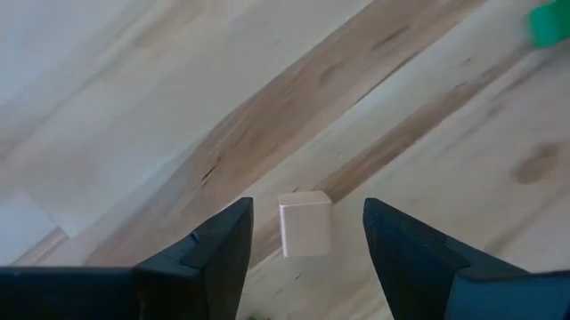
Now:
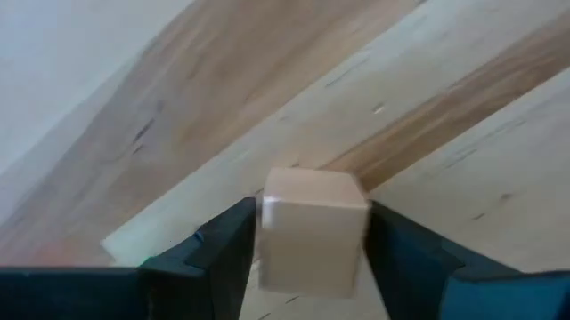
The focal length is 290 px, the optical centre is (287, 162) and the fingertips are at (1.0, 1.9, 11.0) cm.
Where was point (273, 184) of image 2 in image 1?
[284, 198]
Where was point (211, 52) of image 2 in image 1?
[251, 127]
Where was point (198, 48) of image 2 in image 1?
[245, 124]
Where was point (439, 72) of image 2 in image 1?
[367, 136]
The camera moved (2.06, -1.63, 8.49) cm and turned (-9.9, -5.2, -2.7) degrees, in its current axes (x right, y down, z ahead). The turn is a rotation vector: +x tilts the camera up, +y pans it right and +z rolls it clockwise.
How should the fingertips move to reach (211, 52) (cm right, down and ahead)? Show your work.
Same point in image 1: (251, 127)
Lens distortion: small
Without the rotation = (251, 127) rotated by (9.9, 5.2, 2.7) degrees = (280, 74)
Parallax in x = 280 - 211 = 69 px
Pixels from centre = 280 - 287 = -7 px
Depth = (focal length · move right - pixels from centre · move ahead) / parallax = (290 · 2.06 - (-7) · 8.49) / 69 = (597.4 - (-59.43)) / 69 = 656.83 / 69 = 9.5 cm
Right of the camera = (x - centre x) · depth / focal length = (211 - 287) · 9.5 / 290 = -2.5 cm
Down from the camera = (y - centre y) · depth / focal length = (52 - 162) · 9.5 / 290 = -3.6 cm
Offset = (right, down, depth) - fingertips = (-2.5, -3.6, 9.5) - (1.0, 1.9, 11.0) = (-3.5, -5.5, -1.5) cm
If I closed now, would that point be between the fingertips? no
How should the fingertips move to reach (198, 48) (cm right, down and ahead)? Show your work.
Same point in image 1: (245, 124)
Lens distortion: small
Without the rotation = (245, 124) rotated by (9.9, 5.2, 2.7) degrees = (274, 70)
Parallax in x = 274 - 198 = 76 px
Pixels from centre = 274 - 287 = -13 px
Depth = (focal length · move right - pixels from centre · move ahead) / parallax = (290 · 2.06 - (-13) · 8.49) / 76 = (597.4 - (-110.37)) / 76 = 707.77 / 76 = 9.3 cm
Right of the camera = (x - centre x) · depth / focal length = (198 - 287) · 9.3 / 290 = -2.9 cm
Down from the camera = (y - centre y) · depth / focal length = (48 - 162) · 9.3 / 290 = -3.7 cm
Offset = (right, down, depth) - fingertips = (-2.9, -3.7, 9.3) - (1.0, 1.9, 11.0) = (-3.9, -5.6, -1.7) cm
If I closed now, would that point be between the fingertips? no
